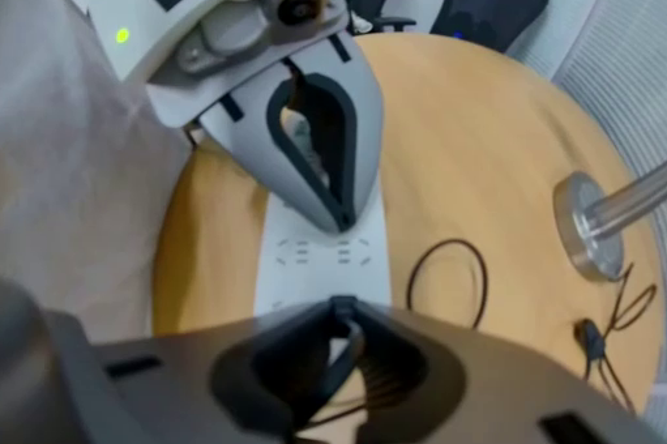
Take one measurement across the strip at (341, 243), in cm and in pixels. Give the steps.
Actual span ≈ 9.1 cm
Edges: (262, 249), (385, 240)
Span in pixels = √((385 - 262)² + (249 - 240)²) = 123 px
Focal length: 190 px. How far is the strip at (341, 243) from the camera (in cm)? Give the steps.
Depth = focal length · actual span / span in pixels = 190 · 9.1 / 123 = 14.1 cm
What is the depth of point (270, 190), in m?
0.117
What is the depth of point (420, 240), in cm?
16.4
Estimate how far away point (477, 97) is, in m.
0.263
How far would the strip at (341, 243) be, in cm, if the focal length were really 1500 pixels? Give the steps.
Depth = focal length · actual span / span in pixels = 1500 · 9.1 / 123 = 111.0 cm
